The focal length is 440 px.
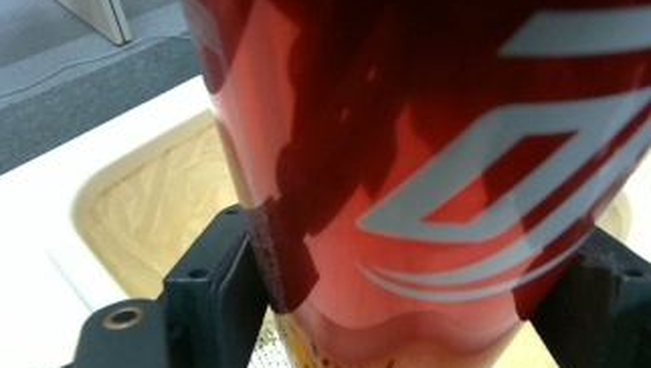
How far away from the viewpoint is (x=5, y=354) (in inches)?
9.96

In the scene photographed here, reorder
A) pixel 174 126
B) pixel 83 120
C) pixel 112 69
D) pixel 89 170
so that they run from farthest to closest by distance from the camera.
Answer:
pixel 112 69 > pixel 83 120 > pixel 174 126 > pixel 89 170

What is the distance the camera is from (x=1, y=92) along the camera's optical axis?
1382 millimetres

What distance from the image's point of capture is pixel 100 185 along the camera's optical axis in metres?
0.14

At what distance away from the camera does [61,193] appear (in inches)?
5.25

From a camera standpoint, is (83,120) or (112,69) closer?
(83,120)

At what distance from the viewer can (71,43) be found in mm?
1556

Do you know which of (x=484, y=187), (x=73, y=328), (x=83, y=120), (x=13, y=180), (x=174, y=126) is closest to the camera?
(x=484, y=187)

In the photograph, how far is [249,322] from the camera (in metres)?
0.08

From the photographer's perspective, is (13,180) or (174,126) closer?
(174,126)

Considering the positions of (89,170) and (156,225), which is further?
(156,225)

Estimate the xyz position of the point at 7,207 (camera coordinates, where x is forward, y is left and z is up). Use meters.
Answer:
(0.321, 0.220, -0.017)

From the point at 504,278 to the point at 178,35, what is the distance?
1.73 metres

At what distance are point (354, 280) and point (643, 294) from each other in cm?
4.6

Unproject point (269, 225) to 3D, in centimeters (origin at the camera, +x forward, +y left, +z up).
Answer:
(6.2, 0.8, -0.6)

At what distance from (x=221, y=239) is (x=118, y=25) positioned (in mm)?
1671

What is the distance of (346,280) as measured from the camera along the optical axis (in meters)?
0.06

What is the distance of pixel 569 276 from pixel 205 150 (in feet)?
0.47

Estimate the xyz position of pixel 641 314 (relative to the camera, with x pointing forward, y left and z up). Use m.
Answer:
(0.065, -0.050, -0.021)

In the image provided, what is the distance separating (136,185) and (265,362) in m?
0.14

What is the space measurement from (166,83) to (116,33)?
0.29 meters

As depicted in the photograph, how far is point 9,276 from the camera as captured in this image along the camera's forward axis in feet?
0.94

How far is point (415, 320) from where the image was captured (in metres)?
0.06
